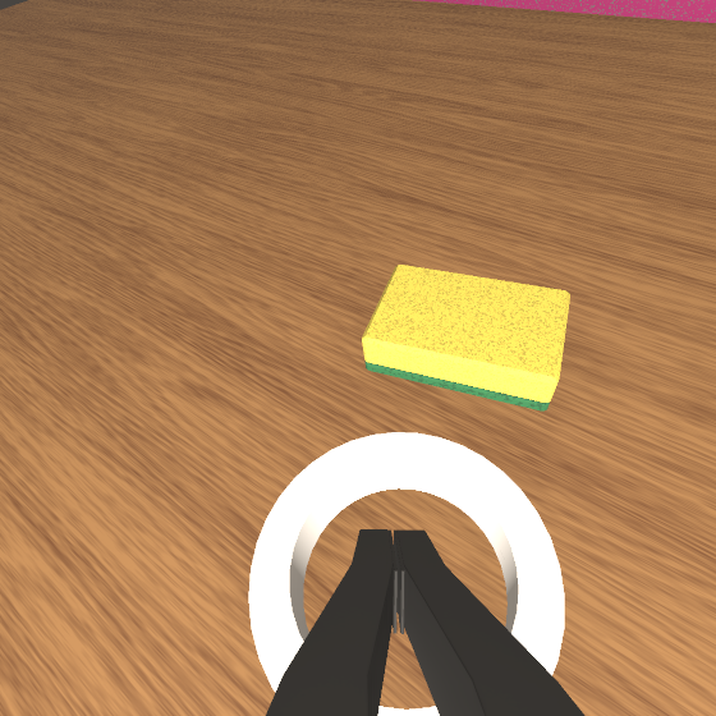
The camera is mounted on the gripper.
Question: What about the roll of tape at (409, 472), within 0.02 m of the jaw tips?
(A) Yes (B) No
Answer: (B)

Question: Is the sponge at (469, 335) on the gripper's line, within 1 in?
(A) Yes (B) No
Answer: (B)

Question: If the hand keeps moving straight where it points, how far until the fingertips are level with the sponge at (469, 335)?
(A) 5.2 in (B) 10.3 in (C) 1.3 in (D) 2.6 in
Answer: (D)

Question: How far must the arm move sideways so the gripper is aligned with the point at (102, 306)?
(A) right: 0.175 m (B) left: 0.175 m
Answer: (B)

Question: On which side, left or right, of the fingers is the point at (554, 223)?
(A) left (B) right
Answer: (B)

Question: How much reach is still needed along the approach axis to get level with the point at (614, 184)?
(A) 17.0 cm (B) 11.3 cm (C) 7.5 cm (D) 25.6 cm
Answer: (A)

